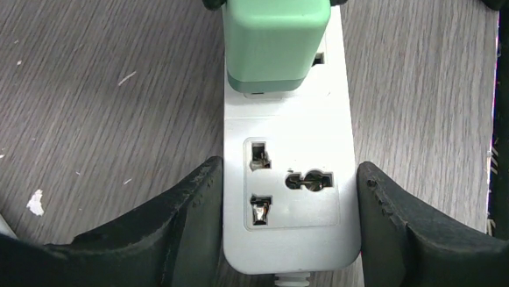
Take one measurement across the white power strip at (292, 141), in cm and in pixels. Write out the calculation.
Real span ~ 4.7 cm
Endpoints: (224, 146), (352, 137)
Span in pixels = sqrt((352 - 224)**2 + (146 - 137)**2) = 128 px
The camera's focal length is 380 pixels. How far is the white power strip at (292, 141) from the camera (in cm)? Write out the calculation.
Distance = focal length * real span / span in pixels = 380 * 4.7 / 128 = 14.0 cm
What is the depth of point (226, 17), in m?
0.098
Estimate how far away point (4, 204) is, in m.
0.155
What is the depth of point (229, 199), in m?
0.132
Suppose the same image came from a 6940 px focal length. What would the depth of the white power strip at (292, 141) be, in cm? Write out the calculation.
Distance = focal length * real span / span in pixels = 6940 * 4.7 / 128 = 254.8 cm
